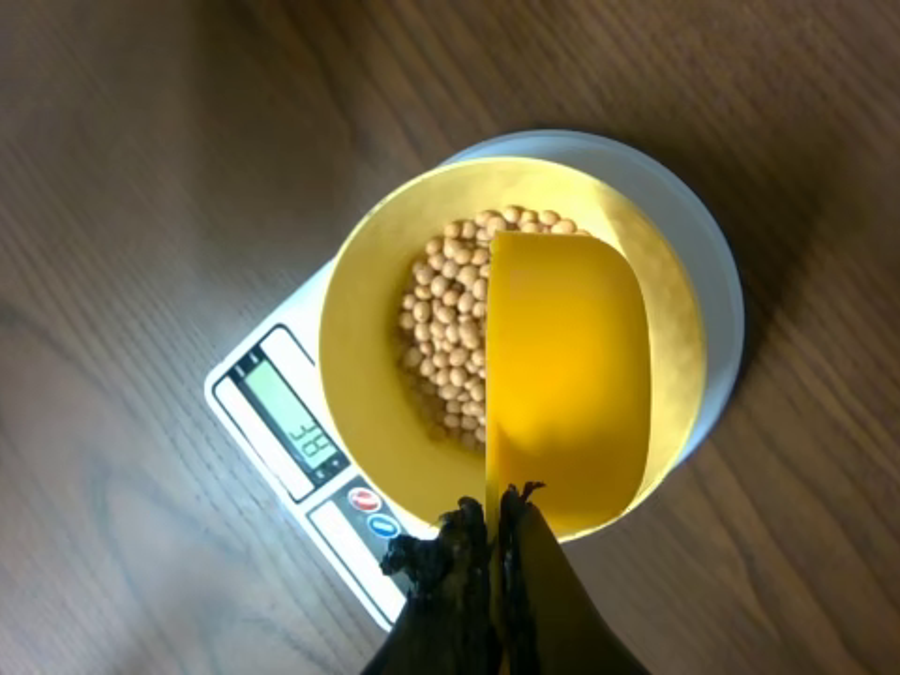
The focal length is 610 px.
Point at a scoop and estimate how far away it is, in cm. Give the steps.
Position in the image: (569, 338)
Edge pixels: (568, 237), (568, 537)
Span in the image = 537 - 237 = 300 px
Real span ~ 6.2 cm
Distance from the camera = focal length * real span / span in the image = 610 * 6.2 / 300 = 12.6 cm
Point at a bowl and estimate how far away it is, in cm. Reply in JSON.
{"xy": [419, 467], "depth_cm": 21.2}
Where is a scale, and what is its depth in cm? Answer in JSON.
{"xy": [265, 400], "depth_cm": 27.3}
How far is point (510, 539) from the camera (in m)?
0.08
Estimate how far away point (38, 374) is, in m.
0.32
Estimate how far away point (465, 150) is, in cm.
23.3
